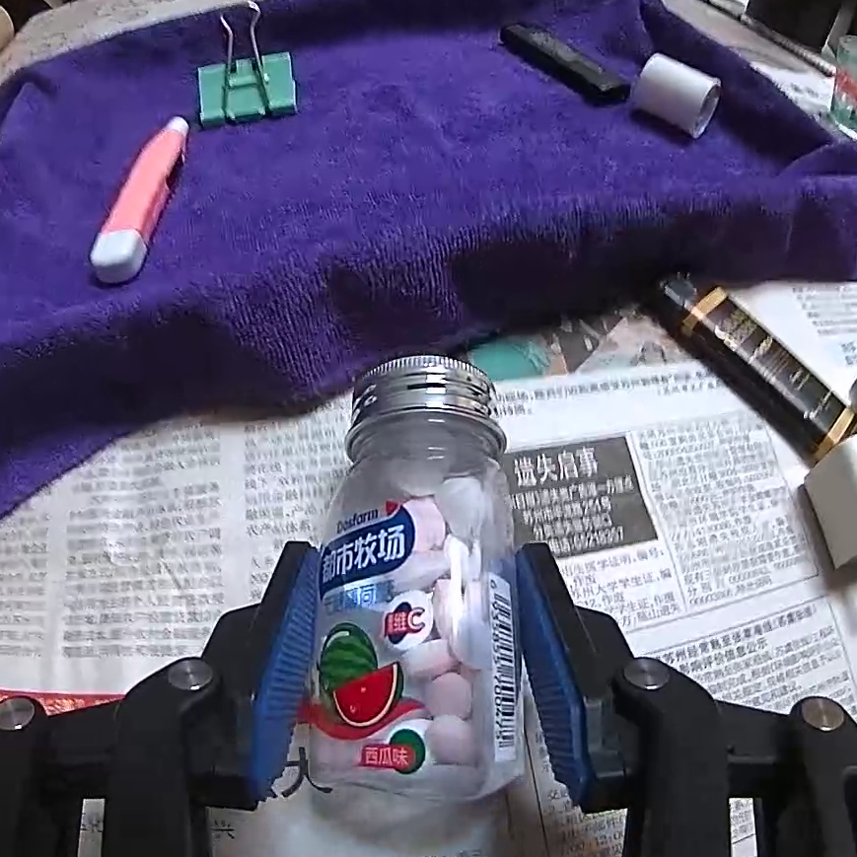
Query: the depth at the purple towel seen at column 581, row 207?
A: 0.078 meters
B: 0.147 meters
C: 0.042 meters
D: 0.022 meters
Result: B
Query: how far between the purple towel seen at column 581, row 207 and the green binder clip seen at column 241, row 91
A: 0.298 meters
B: 0.162 meters
C: 1.012 meters
D: 0.549 meters
Result: B
Query: The bottle seen at column 411, row 705 width?
A: 0.016 meters
B: 0.032 meters
C: 0.004 meters
D: 0.007 meters
Result: B
Query: Which one is closer up, the bottle seen at column 411, row 705 or the small white roll seen at column 674, row 91?
A: the bottle
B: the small white roll
Result: A
